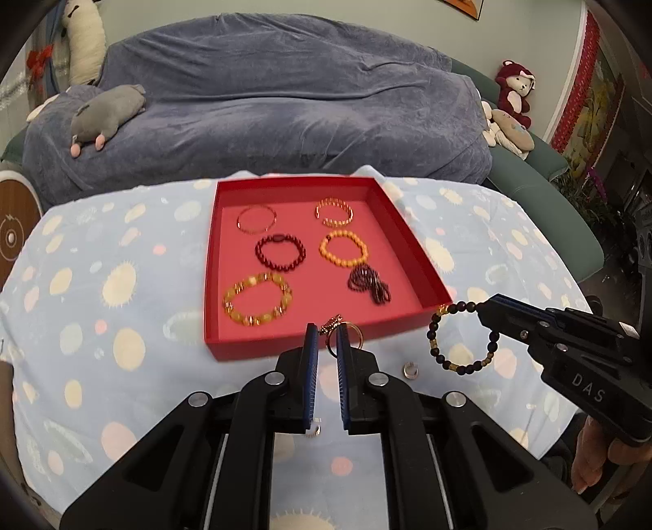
**Question:** Is it pixel [153, 151] or pixel [159, 295] that's closer to the camera? Answer in a sentence.
**Answer:** Of pixel [153, 151] and pixel [159, 295], the shallower in depth is pixel [159, 295].

**Question:** Estimate depth: the blue-grey cover at [285, 102]. Measure in centimeters. Answer in a sentence.
**Answer:** The camera depth at the blue-grey cover at [285, 102] is 89.8 centimeters.

**Question:** Please tell me the depth of pixel [290, 137] as seen from the camera. Measure in centimeters. Answer in a sentence.
**Answer:** Along the camera's viewing axis, pixel [290, 137] is 78.3 centimeters out.

**Question:** What's the camera depth reading for the red tray at [253, 347]? Measure in centimeters. Answer in a sentence.
**Answer:** Relative to the camera, the red tray at [253, 347] sits at a depth of 19.7 centimeters.

**Question:** Give the depth of pixel [496, 309] relative to the camera. Measure in centimeters. Answer in a sentence.
**Answer:** Seen from the camera, pixel [496, 309] lies at a depth of 12.9 centimeters.

**Question:** Report the point-to-point distance between the red tray at [253, 347] and pixel [153, 151]. Measure in centimeters. Answer in a sentence.
**Answer:** The distance separating the red tray at [253, 347] and pixel [153, 151] is roughly 84.2 centimeters.

